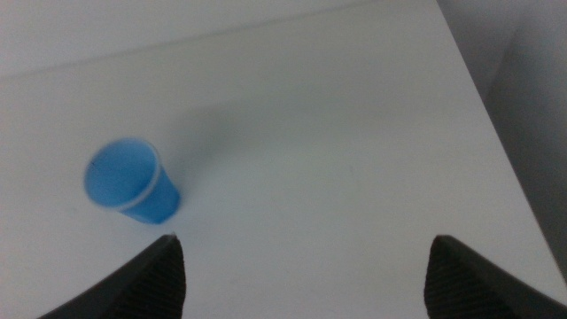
[request] What's the range from the camera to the point at 132,27 in centimetres?
[reply] 50.2 centimeters.
[request] What's the range from the camera to the cup at 131,181 in centimetres?
[reply] 41.7 centimeters.
[request] What's the range from the camera to the table at 337,133 in centimetres?
[reply] 43.5 centimeters.
[request] What's the range from the camera to the point at 314,205 in centimetres?
[reply] 39.8 centimeters.
[request] What's the range from the camera to the point at 338,212 in centimetres?
[reply] 39.0 centimeters.
